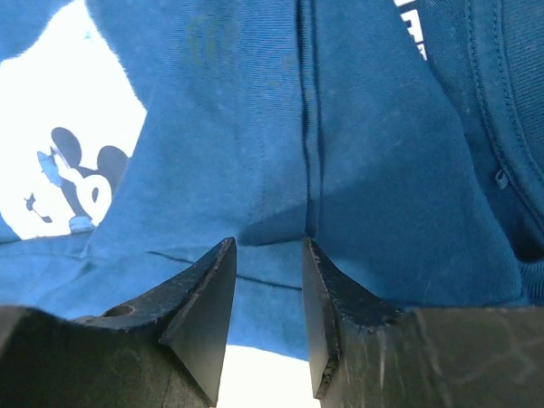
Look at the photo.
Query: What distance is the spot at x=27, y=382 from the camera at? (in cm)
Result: 3.6
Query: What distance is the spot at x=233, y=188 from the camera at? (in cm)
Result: 15.9
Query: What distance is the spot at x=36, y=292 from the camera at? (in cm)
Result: 26.8
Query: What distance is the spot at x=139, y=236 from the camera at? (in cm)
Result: 19.0
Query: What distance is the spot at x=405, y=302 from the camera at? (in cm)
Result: 13.9
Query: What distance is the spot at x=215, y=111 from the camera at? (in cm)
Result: 15.2
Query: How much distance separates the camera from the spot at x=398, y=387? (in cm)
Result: 3.8
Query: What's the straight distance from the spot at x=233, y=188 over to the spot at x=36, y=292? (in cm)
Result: 20.6
